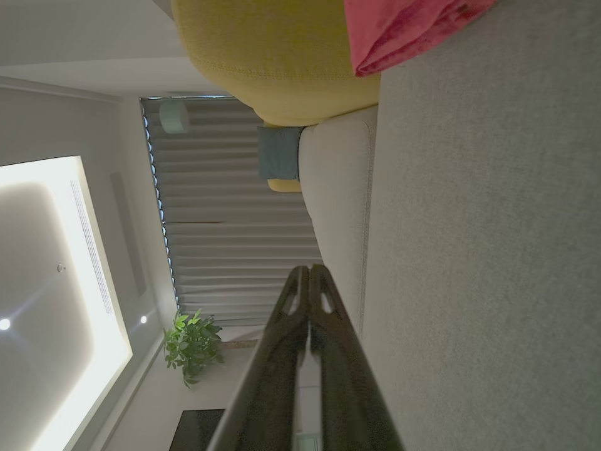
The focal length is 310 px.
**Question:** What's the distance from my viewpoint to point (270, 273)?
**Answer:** 4.22 m

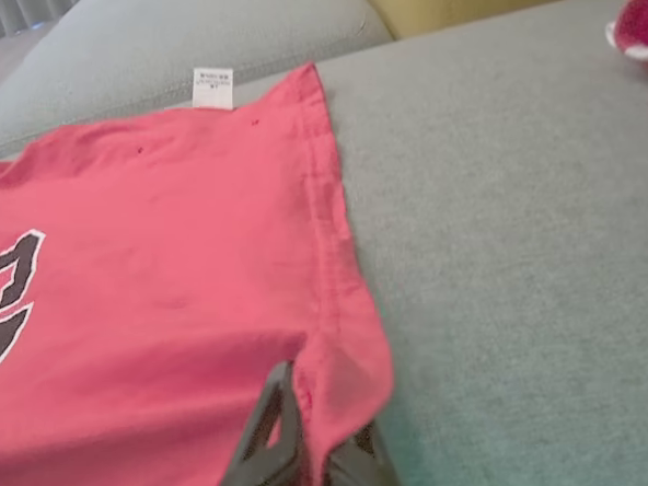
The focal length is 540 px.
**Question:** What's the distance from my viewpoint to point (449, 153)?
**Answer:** 0.27 m

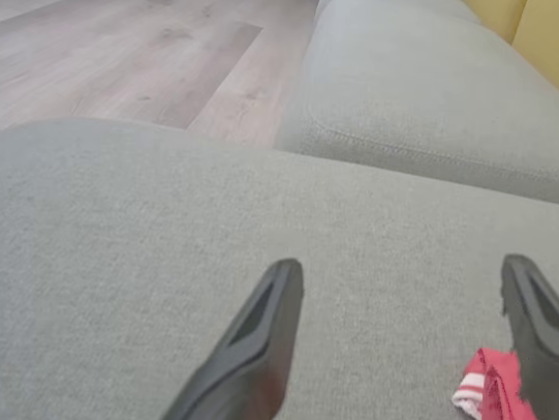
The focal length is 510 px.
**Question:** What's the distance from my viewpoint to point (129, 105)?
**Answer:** 1.45 m

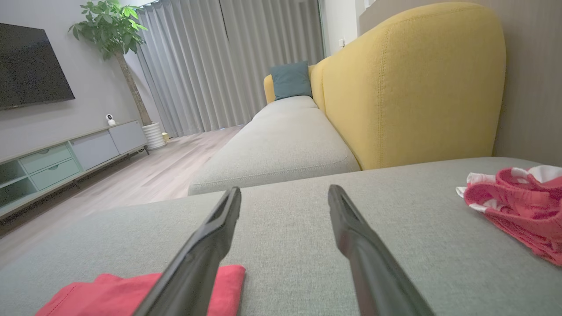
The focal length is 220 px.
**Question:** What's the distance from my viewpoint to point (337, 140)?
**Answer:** 0.80 m

